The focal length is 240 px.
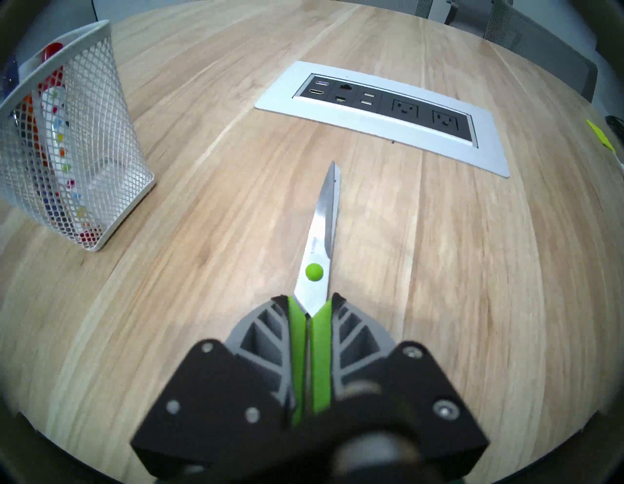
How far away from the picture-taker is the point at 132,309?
0.120 metres

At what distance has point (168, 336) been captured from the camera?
0.374ft

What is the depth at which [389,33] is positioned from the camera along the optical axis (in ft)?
1.234

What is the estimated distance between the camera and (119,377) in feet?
0.331

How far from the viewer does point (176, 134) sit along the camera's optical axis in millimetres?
197

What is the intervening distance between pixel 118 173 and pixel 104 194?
0.015 meters

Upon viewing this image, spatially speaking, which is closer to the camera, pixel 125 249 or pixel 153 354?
pixel 153 354

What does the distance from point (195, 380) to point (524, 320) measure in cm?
17.7

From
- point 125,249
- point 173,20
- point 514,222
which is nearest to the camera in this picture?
point 125,249

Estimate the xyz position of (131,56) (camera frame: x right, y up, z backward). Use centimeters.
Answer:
(-29.6, 29.9, -31.4)

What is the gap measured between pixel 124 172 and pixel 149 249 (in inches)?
1.97

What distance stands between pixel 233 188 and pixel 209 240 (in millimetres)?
43

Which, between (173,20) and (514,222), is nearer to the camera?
(514,222)

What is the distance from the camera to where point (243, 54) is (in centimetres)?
29.0

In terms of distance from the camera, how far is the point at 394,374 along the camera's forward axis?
0.062 metres

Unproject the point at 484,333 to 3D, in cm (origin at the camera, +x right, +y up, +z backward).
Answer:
(9.9, -5.6, -12.0)

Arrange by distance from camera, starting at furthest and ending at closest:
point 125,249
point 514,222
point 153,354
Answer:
point 514,222, point 125,249, point 153,354

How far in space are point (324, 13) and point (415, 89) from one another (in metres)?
0.363

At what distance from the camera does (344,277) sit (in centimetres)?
13.5

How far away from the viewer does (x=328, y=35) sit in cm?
34.1

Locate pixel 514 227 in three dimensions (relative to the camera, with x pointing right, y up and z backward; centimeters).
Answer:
(15.6, 0.6, -15.9)

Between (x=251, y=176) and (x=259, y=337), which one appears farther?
(x=251, y=176)

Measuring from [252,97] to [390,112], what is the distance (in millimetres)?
139
